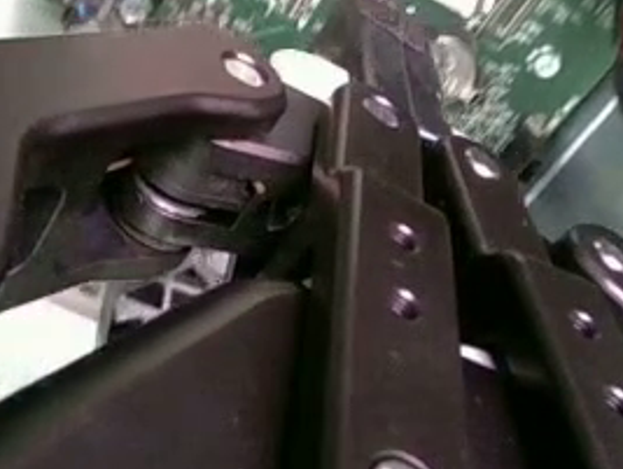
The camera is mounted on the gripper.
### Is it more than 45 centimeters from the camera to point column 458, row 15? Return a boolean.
False

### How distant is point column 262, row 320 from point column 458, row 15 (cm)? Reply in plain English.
Just about 14.9 centimeters.

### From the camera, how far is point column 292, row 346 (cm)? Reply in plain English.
8.7 centimeters.

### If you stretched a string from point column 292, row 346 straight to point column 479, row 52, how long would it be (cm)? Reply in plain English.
Just about 15.4 centimeters.

